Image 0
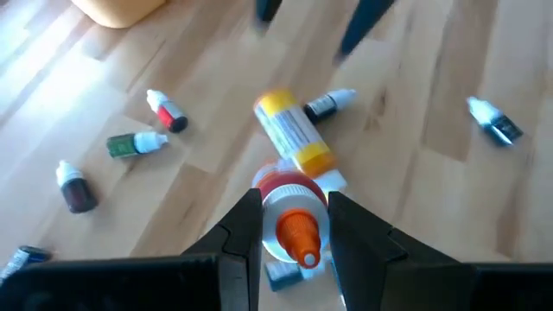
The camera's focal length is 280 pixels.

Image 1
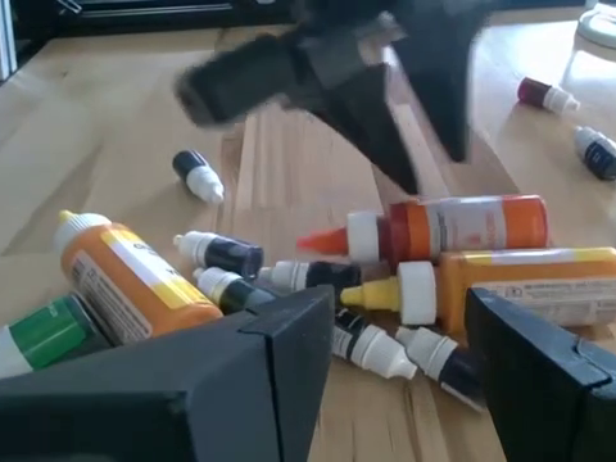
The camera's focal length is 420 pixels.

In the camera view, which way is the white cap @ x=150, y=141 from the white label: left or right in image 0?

Left

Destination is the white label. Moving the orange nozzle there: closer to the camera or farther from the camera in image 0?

Farther

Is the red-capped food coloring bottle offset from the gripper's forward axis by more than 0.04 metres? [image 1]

No

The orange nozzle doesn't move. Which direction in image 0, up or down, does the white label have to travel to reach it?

Down

